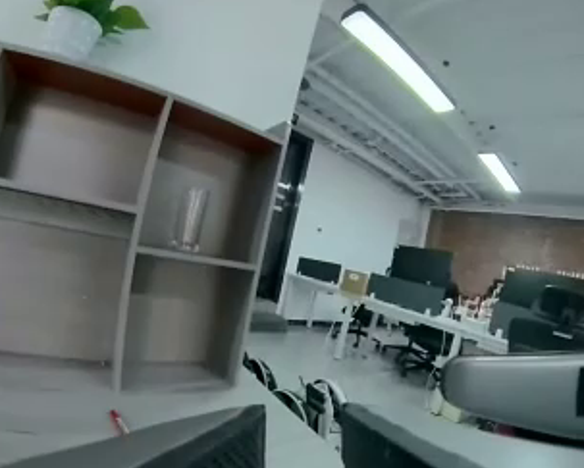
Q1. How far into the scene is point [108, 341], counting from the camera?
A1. about 0.55 meters

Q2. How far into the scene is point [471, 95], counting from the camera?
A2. about 2.39 meters

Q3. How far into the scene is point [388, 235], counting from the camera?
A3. about 4.87 meters

